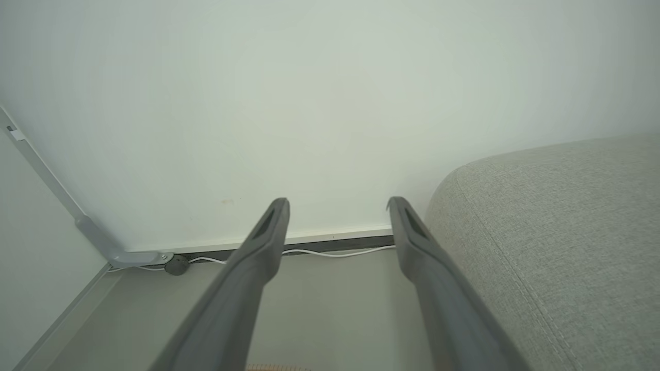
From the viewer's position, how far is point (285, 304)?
0.564 metres

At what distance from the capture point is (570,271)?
0.625 feet

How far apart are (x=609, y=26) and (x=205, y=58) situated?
653 millimetres

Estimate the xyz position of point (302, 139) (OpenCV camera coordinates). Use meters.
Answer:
(-0.055, -0.091, 0.517)

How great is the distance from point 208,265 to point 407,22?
734 mm

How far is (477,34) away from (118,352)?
93.3cm

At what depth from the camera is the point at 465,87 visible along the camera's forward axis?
17.44 inches

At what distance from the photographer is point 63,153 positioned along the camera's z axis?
0.554 metres

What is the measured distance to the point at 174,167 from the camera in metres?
0.568

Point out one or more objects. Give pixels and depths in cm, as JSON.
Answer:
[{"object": "grey conduit", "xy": [87, 232], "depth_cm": 63.6}, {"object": "seat", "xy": [556, 232], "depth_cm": 21.9}]

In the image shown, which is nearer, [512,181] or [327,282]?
[512,181]

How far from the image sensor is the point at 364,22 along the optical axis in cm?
39.7

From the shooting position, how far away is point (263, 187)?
1.932 feet

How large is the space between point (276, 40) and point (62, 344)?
2.706 feet

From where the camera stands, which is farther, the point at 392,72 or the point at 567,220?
the point at 392,72

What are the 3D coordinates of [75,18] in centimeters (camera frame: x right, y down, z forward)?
(-43.6, -28.4, 40.8)

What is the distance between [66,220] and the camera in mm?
598

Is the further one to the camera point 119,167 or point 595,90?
point 119,167
